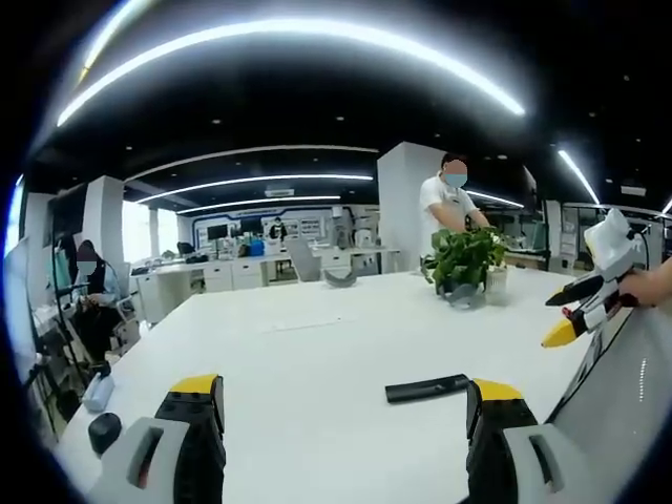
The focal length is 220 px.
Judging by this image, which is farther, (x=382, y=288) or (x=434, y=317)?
(x=382, y=288)

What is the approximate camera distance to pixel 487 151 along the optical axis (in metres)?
2.735

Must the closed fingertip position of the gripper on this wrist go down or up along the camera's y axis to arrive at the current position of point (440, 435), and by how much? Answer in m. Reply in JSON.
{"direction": "down", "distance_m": 0.172}

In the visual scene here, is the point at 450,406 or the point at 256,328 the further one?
the point at 256,328

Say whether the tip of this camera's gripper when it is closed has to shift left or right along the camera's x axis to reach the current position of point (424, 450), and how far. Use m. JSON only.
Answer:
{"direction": "right", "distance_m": 0.098}

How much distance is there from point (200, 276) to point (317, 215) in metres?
3.529

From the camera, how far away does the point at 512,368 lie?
0.327 metres

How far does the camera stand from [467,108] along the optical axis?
184.9 centimetres

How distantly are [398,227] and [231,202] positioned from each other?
4393 mm

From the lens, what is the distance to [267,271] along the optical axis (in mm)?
2798

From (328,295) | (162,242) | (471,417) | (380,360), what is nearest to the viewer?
(471,417)

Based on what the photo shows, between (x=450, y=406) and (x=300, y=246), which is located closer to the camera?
(x=450, y=406)

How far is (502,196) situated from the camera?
3.581 m

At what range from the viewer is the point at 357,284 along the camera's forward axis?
1.129 m

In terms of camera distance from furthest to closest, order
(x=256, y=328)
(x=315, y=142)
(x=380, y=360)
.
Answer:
(x=315, y=142)
(x=256, y=328)
(x=380, y=360)

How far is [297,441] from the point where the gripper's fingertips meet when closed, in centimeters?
21.8

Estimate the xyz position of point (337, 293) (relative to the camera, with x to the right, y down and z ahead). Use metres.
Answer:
(-0.050, 0.097, 0.974)

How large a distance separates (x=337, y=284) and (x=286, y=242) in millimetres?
802

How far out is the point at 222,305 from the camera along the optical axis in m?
0.840

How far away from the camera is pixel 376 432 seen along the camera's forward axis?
248 millimetres

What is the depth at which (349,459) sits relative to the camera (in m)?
0.202

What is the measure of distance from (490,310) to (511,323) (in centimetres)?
12.7

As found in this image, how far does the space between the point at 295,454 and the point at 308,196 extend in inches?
224.55

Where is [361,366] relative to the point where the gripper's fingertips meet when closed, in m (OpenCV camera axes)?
(0.028, 0.142, 0.295)

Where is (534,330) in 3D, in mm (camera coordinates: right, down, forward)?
(521, 165, 445)

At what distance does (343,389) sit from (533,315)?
645mm

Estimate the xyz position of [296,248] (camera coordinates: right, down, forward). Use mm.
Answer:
(-422, -185, 1751)
